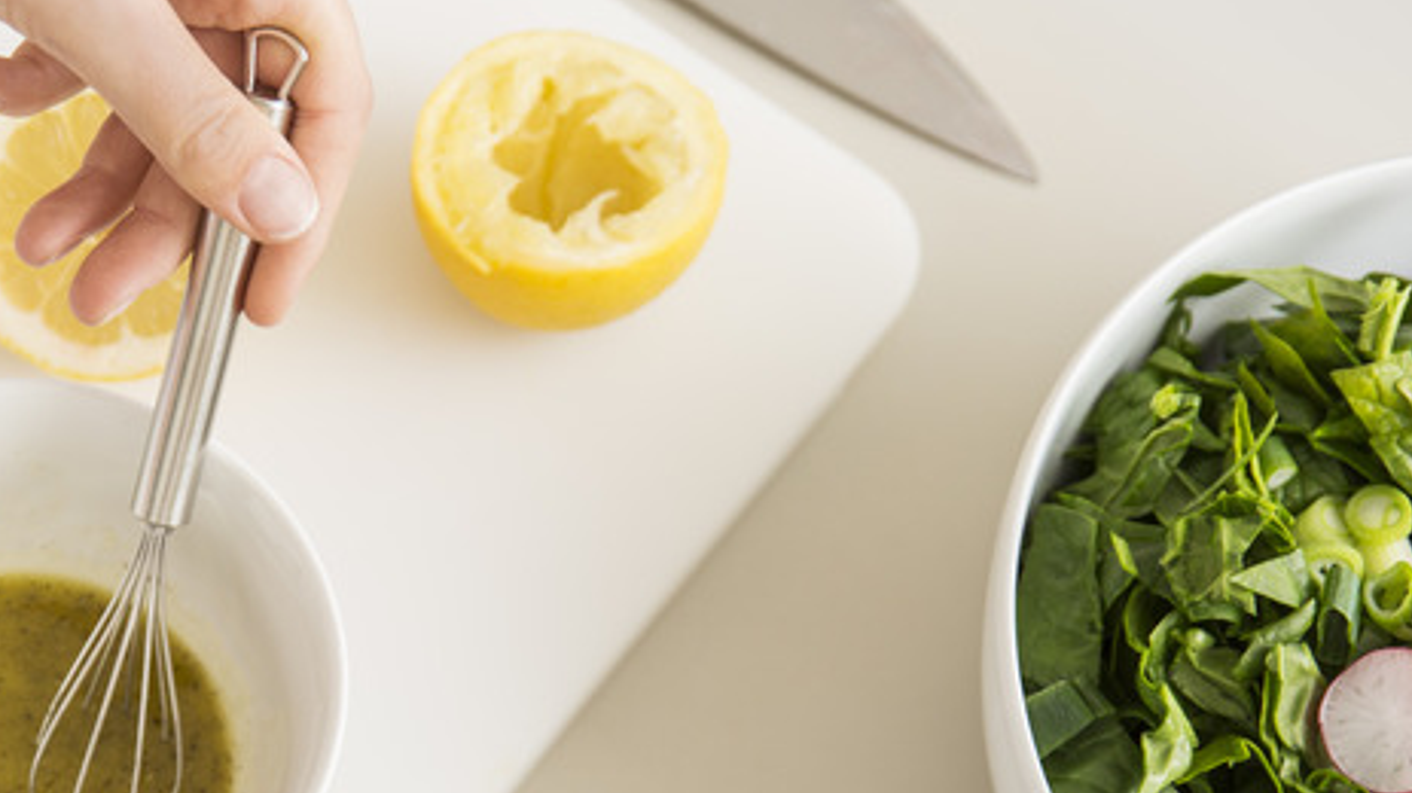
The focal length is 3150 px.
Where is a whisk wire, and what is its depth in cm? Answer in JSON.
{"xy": [172, 480], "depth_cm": 60.8}
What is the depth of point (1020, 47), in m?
0.776
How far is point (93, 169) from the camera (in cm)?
67.4
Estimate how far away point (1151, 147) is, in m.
0.768
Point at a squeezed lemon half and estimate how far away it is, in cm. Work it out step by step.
Position in the image: (565, 178)
Endpoints: (413, 187), (724, 166)
Size in pixels = sqrt((724 - 413)^2 + (187 - 166)^2) = 312 px
Physical size ≈ 6.9 cm
Depth = focal length * physical size / size in pixels = 3150 * 6.9 / 312 = 69.7 cm
